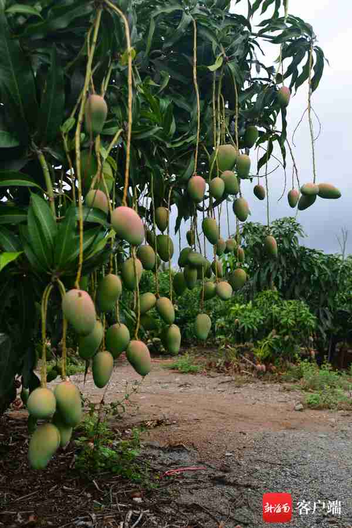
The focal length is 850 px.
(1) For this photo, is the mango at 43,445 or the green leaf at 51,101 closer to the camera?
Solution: The mango is nearer.
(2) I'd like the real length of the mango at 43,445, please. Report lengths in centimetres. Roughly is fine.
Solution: Maybe 11 cm.
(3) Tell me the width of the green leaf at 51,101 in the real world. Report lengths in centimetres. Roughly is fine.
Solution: Close to 6 cm.
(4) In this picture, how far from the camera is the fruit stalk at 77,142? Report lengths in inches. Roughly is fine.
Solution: Looks like 70 in.
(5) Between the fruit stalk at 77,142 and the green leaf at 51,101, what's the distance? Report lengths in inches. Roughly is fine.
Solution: approx 15 in
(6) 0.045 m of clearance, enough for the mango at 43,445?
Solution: no
